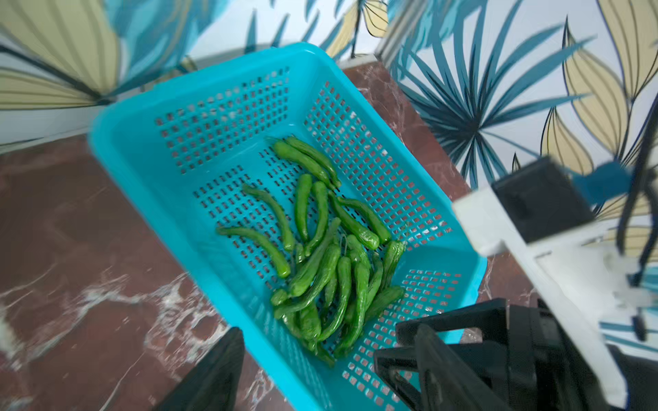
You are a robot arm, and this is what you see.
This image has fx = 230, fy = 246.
1. Can you tell which is nearer the fingertips, the pepper at (282, 267) or the teal basket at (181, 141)? Format: JSON
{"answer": "pepper"}
